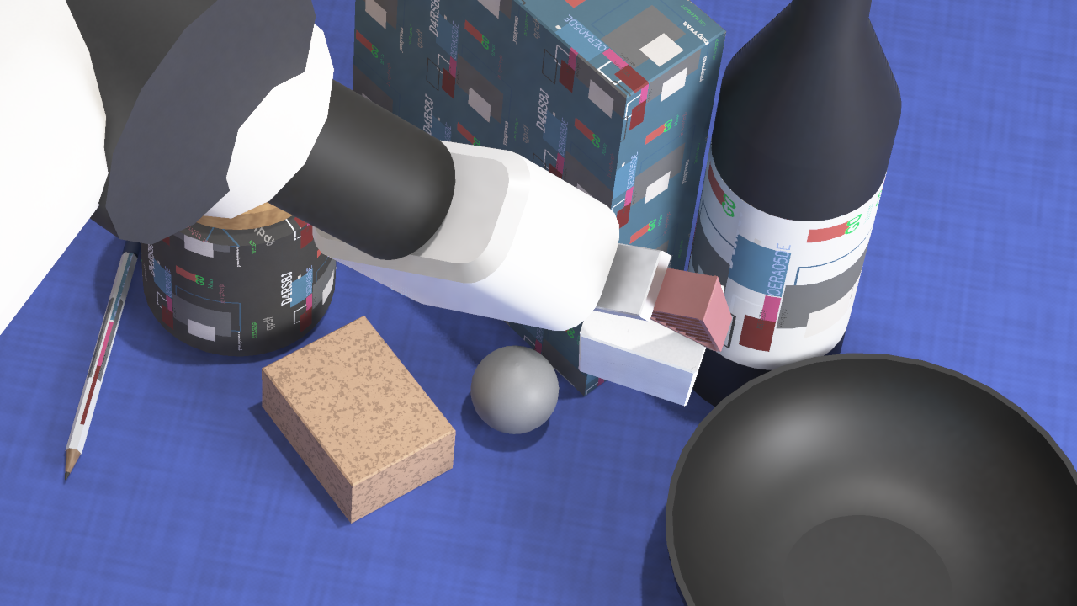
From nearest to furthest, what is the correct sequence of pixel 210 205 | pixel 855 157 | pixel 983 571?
pixel 210 205, pixel 855 157, pixel 983 571

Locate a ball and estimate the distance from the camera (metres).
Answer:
(514, 390), 1.397 metres

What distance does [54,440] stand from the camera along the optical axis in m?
1.408

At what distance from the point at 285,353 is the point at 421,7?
186 millimetres

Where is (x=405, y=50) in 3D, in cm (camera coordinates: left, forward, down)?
(5.9, 139.2, -11.2)

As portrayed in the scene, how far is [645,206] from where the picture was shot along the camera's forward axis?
1.350 metres

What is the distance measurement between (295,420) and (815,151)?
271mm

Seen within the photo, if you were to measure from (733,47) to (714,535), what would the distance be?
0.298 meters

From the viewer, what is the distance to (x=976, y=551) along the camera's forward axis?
1.400 m

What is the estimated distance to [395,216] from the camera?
0.993 meters

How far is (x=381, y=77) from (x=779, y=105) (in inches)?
8.77

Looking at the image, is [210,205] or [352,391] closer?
[210,205]

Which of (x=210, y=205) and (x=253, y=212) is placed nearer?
(x=210, y=205)

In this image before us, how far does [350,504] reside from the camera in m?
1.381

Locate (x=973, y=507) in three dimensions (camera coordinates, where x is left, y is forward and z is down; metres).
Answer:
(-0.195, 1.408, 0.091)

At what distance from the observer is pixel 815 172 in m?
1.293

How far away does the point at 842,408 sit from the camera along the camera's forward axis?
4.646ft

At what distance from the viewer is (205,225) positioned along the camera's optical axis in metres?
1.366
